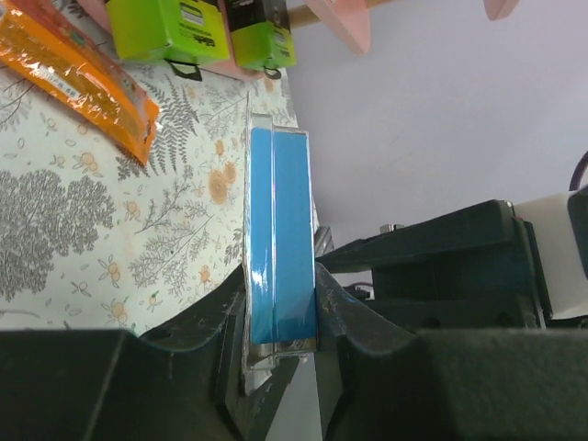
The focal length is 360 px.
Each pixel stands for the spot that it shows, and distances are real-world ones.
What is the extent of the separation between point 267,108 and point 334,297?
59.3 centimetres

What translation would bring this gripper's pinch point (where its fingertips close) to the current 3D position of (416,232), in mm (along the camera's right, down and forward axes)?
(71, -13, 45)

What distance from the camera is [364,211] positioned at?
0.886 meters

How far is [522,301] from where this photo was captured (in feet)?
0.532

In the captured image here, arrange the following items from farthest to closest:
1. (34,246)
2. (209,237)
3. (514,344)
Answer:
(209,237)
(34,246)
(514,344)

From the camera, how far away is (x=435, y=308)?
0.593 feet

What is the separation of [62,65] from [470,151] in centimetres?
73.2

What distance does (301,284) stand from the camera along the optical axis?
0.393 feet

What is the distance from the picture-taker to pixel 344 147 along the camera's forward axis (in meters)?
0.829

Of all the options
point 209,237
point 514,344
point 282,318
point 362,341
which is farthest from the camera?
point 209,237

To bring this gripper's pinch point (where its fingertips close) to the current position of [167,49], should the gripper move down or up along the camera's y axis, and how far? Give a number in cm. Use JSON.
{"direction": "up", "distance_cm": 15.9}

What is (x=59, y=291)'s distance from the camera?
0.268m

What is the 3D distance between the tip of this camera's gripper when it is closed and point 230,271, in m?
0.355

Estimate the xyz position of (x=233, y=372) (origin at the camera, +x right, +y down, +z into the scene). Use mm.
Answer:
(-12, 35, 84)

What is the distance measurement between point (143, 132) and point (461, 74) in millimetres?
622

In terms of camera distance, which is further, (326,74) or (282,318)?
(326,74)

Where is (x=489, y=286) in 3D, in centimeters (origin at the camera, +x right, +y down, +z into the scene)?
(10.1, 3.1, 17.9)

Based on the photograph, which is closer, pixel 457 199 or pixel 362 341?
pixel 362 341

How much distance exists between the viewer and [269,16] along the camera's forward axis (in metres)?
0.473

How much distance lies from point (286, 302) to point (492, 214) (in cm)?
12.3

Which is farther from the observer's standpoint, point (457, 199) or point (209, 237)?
point (457, 199)

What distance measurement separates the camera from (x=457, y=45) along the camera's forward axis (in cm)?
67.6

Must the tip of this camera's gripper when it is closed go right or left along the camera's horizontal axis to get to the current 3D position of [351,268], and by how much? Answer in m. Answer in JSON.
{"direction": "right", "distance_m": 0.037}

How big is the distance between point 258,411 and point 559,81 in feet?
2.520

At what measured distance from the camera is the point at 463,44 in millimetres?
672

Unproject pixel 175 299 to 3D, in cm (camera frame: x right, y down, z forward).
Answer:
(-12.0, 8.2, 38.7)

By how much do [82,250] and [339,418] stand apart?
0.918ft
